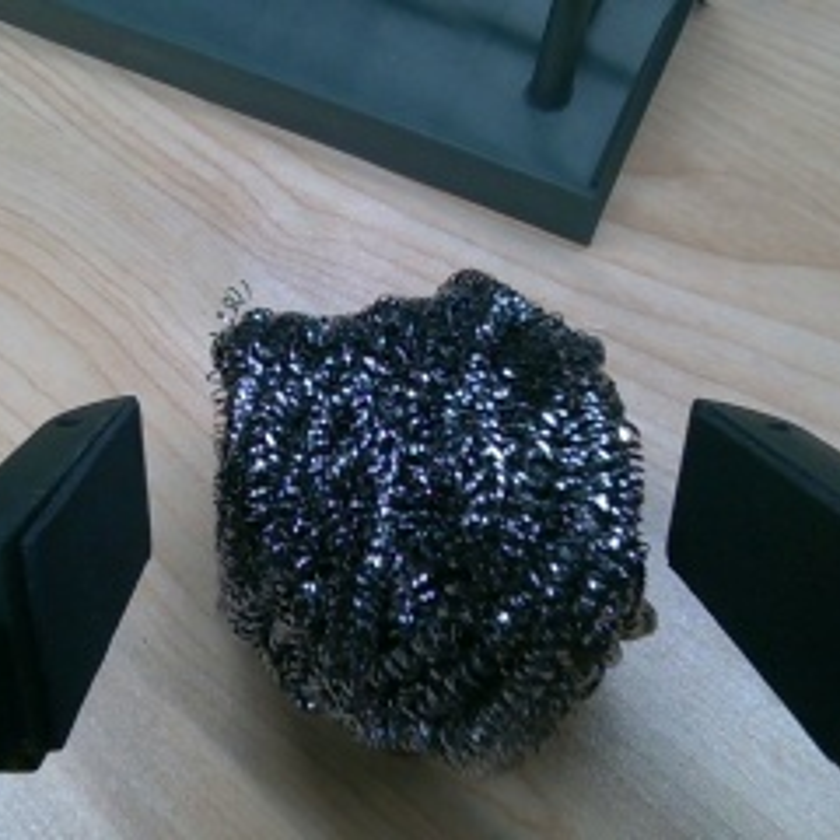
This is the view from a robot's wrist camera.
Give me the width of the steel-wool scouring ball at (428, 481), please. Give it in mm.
It's about 50 millimeters across.
